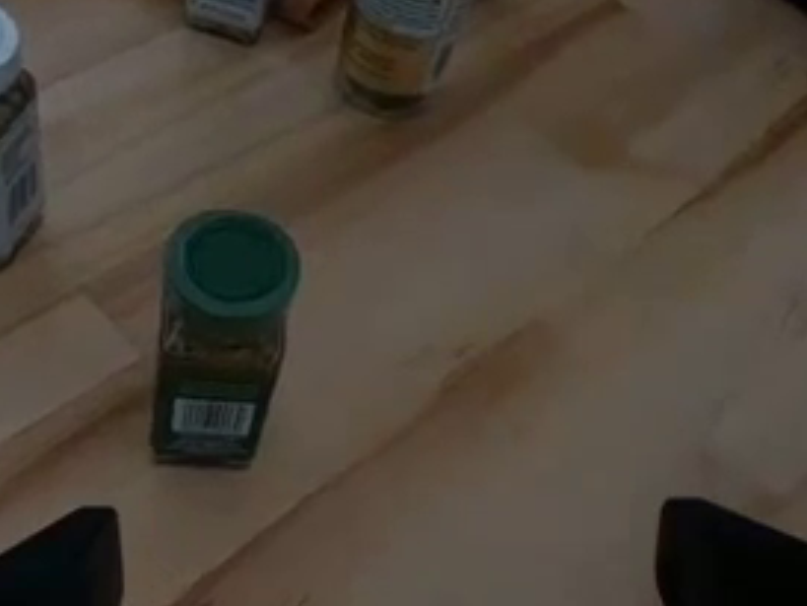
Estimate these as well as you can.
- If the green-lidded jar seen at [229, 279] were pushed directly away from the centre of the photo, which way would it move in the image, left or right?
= left
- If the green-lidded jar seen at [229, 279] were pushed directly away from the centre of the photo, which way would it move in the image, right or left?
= left
